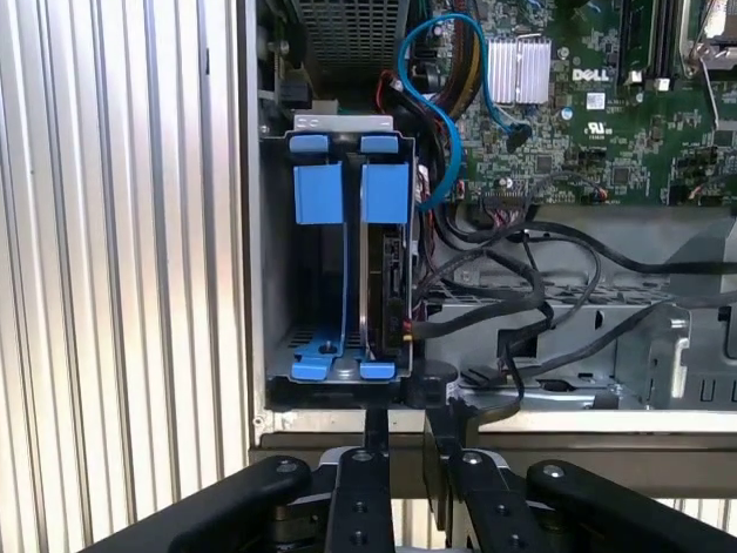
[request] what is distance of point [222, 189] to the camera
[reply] 36.7 cm
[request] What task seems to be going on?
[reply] Working on the inside of a computer
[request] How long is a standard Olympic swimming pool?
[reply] 50 metres
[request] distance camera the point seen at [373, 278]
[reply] 21.9 cm
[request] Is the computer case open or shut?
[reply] The computer case is open, with its insides showing.
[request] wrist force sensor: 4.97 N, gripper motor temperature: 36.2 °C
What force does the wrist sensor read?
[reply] 4.97 N
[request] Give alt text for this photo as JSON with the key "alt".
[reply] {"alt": "A robot gripper over an open computer case with blue drive caddies, dark cables and a green circuit board"}
